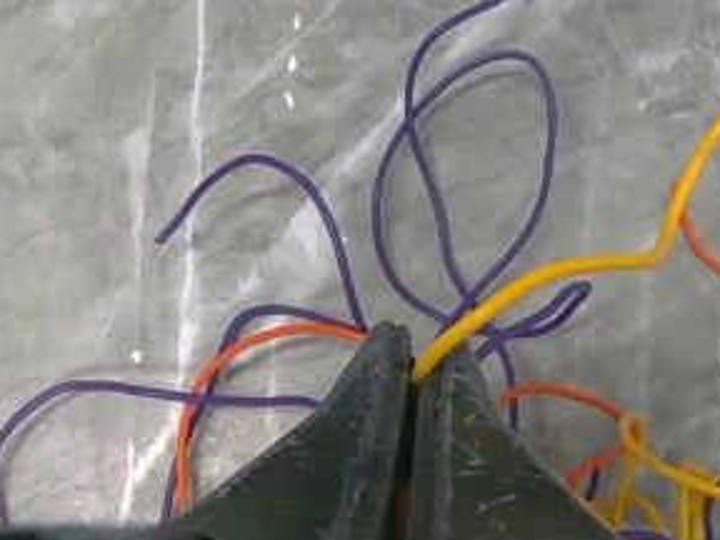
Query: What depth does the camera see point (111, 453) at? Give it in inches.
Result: 9.5in
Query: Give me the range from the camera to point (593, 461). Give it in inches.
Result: 9.4in
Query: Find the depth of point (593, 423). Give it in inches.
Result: 9.4in
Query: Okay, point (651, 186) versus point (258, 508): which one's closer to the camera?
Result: point (258, 508)
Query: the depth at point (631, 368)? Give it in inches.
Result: 9.5in
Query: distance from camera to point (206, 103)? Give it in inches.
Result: 10.0in
